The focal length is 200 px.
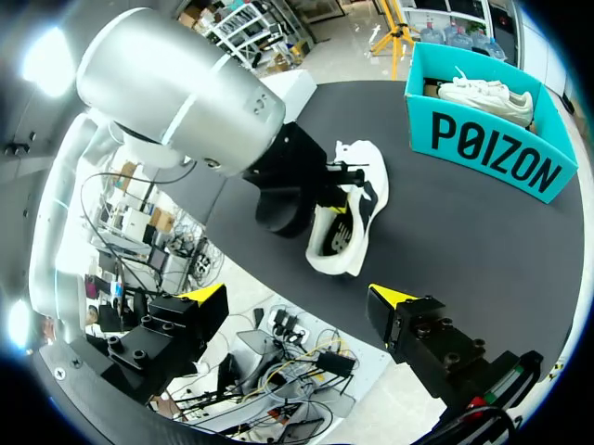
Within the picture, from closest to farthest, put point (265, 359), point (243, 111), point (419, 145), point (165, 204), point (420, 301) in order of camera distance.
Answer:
point (420, 301), point (243, 111), point (419, 145), point (265, 359), point (165, 204)

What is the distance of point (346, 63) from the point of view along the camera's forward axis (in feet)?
6.139

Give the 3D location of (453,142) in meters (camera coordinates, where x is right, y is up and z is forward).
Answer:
(0.296, 0.147, 0.268)

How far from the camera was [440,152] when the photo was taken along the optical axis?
0.317m

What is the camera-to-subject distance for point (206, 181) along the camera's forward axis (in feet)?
2.501

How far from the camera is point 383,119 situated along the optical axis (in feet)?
1.440

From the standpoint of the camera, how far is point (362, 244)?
0.320m

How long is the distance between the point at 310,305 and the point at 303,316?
0.727 m

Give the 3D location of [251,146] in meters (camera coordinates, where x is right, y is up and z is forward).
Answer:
(-0.037, 0.058, 0.146)

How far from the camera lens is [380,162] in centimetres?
36.3

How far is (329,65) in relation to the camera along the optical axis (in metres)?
2.031

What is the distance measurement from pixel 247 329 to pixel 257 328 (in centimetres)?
18.7

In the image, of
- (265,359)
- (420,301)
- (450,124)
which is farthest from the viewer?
(265,359)

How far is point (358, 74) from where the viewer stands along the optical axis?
5.523 ft

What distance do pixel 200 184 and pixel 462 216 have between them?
3.021 feet

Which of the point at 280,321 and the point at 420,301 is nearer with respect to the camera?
the point at 420,301

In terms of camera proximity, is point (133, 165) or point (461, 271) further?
point (133, 165)

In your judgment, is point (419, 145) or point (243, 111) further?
point (419, 145)

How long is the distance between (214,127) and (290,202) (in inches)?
4.28

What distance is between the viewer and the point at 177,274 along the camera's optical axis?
1676mm

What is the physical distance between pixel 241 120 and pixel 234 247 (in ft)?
1.524

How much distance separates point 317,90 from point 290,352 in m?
1.297

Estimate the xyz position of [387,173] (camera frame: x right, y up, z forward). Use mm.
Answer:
(193, 98, 390)
